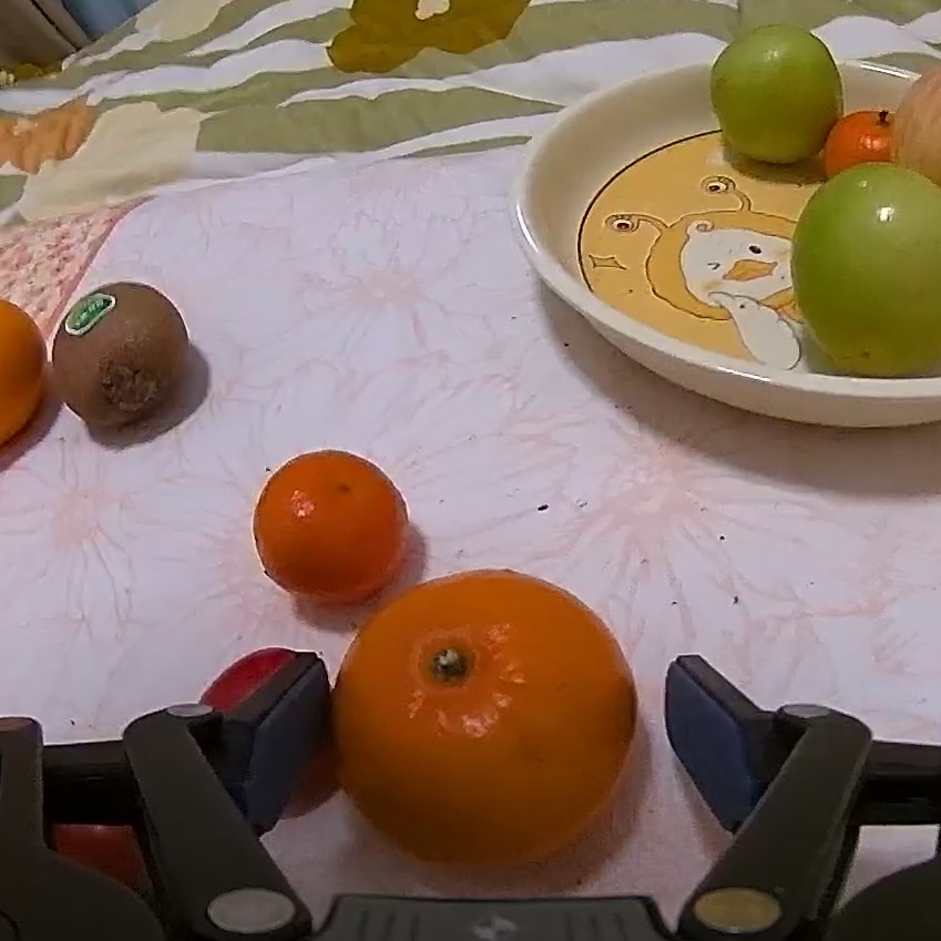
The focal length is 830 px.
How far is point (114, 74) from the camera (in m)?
1.05
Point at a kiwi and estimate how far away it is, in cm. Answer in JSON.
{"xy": [120, 355], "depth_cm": 24.1}
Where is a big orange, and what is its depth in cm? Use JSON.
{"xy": [486, 715], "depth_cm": 12.0}
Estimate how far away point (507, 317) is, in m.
0.26
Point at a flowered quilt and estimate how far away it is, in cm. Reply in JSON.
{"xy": [369, 61], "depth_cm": 84.6}
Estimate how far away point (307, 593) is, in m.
0.19
